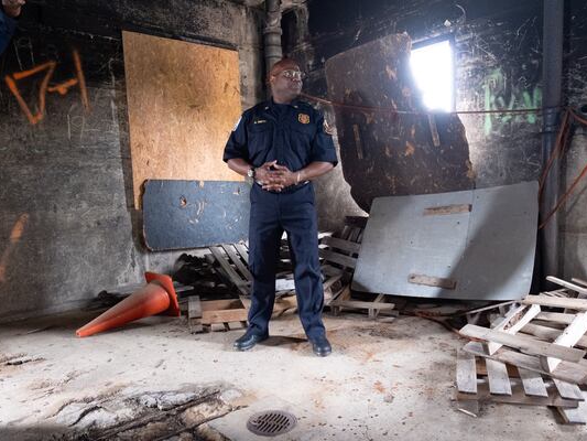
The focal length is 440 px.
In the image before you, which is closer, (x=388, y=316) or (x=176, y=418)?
(x=176, y=418)

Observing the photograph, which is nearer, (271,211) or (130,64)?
(271,211)

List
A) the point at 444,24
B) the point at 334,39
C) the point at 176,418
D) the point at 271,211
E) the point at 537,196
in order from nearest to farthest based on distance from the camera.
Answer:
the point at 176,418, the point at 271,211, the point at 537,196, the point at 444,24, the point at 334,39

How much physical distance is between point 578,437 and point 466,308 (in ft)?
6.34

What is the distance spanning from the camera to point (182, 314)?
4296mm

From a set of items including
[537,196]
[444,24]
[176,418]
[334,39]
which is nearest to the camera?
[176,418]

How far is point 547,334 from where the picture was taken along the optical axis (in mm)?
2772

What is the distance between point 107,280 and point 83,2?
2983mm

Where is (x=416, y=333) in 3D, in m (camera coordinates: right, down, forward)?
(0.97, 0.88, 3.43)

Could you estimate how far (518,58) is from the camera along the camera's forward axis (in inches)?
155

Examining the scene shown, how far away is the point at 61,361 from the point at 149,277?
4.41 feet

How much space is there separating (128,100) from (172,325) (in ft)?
8.65

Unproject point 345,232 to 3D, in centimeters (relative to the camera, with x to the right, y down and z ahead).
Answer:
(59, 13, 502)

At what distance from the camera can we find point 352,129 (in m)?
5.15

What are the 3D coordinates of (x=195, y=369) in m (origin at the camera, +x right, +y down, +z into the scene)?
(-0.64, 0.97, 2.89)

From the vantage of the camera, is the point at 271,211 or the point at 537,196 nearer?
the point at 271,211

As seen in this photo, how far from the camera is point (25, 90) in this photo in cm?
441

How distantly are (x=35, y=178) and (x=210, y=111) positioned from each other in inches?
84.0

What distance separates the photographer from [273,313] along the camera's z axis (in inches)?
160

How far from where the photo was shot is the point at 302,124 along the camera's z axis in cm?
308

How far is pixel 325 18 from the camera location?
560 centimetres

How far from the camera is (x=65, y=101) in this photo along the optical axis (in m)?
4.64

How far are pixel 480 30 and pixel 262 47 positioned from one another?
305 cm
